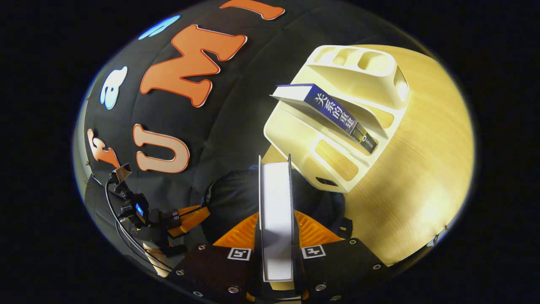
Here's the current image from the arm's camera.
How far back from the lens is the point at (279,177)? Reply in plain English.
From where the picture was taken, the point at (279,177) is about 134 mm away.
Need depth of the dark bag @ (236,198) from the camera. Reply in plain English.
By my estimate, the dark bag @ (236,198) is 269 mm from the camera.
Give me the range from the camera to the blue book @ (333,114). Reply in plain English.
The distance between the lens and the blue book @ (333,114) is 174 mm.
